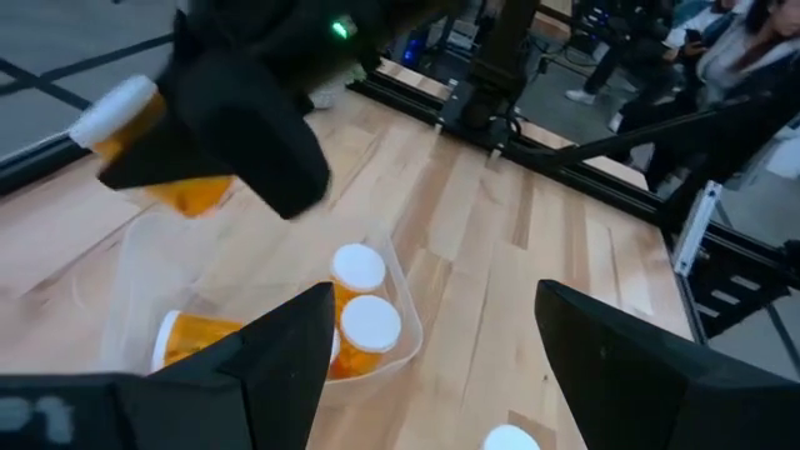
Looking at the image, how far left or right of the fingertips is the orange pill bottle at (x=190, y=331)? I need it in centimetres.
From here, 15.7 centimeters to the left.

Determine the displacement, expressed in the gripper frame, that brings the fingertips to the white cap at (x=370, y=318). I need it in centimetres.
I'd say 3.5 centimeters to the left, 11.0 centimeters down and 16.4 centimeters forward.

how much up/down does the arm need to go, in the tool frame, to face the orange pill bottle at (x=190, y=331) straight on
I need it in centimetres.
10.6 centimeters down in the wrist view.

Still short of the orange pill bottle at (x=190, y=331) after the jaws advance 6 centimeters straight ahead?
Yes

